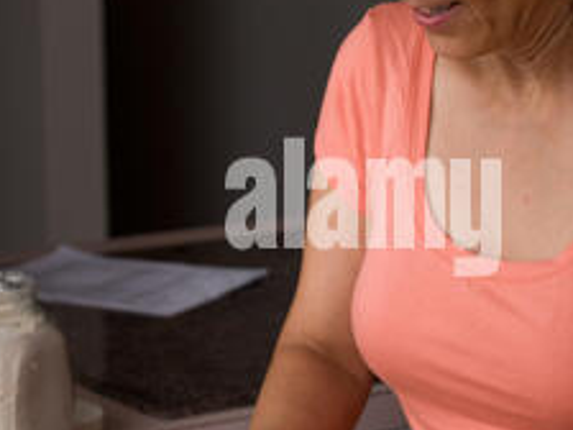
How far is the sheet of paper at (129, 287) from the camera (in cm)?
202.3
